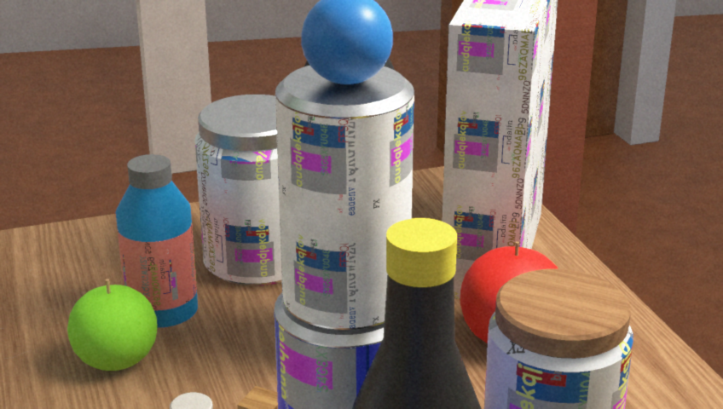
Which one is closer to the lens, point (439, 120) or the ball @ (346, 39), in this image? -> ball @ (346, 39)
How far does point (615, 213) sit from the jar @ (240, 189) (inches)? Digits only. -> 88.2
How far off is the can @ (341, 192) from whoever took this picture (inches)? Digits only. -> 21.6
